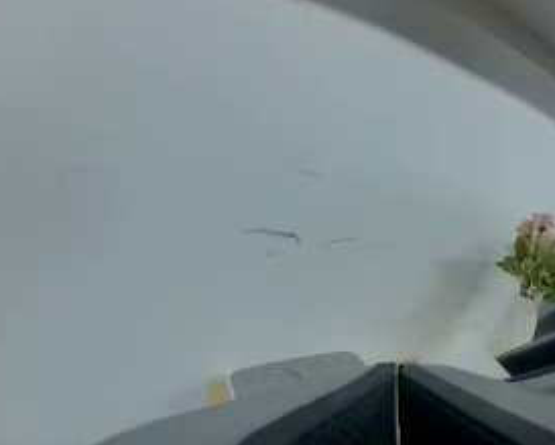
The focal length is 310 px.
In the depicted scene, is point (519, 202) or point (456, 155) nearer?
point (456, 155)

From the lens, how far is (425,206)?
1.647 ft

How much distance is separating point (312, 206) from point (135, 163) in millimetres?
260

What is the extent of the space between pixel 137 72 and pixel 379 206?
1.355 feet

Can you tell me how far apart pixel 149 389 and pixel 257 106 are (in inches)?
19.10

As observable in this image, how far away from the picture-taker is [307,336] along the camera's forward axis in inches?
20.68

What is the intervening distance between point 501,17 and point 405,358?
0.753m

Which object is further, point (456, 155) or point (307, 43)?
point (456, 155)

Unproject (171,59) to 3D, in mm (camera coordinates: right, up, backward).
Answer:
(-156, 217, -415)

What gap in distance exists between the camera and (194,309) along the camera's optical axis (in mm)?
491

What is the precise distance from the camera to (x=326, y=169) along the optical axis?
1.540 feet

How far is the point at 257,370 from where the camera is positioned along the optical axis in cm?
41.4

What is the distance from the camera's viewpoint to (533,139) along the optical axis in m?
0.498

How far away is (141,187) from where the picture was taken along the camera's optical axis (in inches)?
17.61

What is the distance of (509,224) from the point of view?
1.760 ft

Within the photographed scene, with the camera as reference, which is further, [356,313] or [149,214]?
[356,313]

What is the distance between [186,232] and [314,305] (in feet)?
0.764

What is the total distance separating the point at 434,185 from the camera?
49.5 centimetres

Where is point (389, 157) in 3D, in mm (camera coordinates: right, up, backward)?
(179, 110, -476)

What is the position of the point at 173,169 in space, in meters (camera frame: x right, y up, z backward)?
(-0.146, 0.072, -0.447)

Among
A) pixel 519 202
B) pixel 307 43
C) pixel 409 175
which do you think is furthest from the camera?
pixel 519 202

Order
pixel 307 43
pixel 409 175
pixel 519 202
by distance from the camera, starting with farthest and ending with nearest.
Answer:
1. pixel 519 202
2. pixel 409 175
3. pixel 307 43

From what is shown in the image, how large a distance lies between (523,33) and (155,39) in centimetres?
69.2
